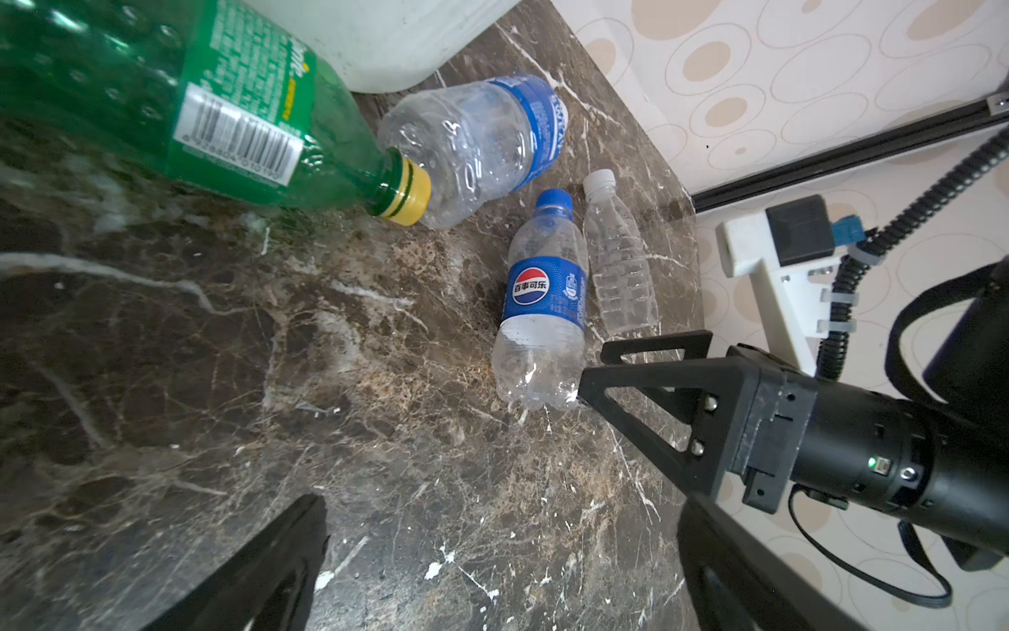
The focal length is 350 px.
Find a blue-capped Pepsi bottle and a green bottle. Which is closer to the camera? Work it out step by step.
Blue-capped Pepsi bottle: pixel (537, 358), depth ≈ 21.4 cm
Green bottle: pixel (184, 82), depth ≈ 9.9 cm
Comparison: 9.9 < 21.4
Closer to the camera: green bottle
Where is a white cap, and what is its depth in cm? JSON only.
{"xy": [600, 178], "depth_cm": 36.0}
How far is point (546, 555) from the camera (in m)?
0.271
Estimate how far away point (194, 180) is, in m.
0.119
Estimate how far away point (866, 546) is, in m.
0.532
